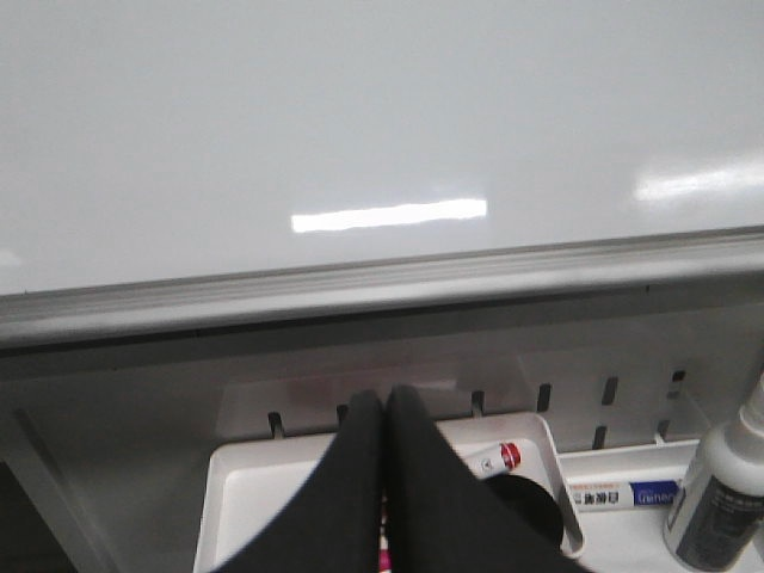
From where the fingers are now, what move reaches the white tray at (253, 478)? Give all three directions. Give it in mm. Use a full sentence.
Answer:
To touch the white tray at (253, 478), the robot must shift its gripper 79 mm left, 172 mm down and 196 mm forward.
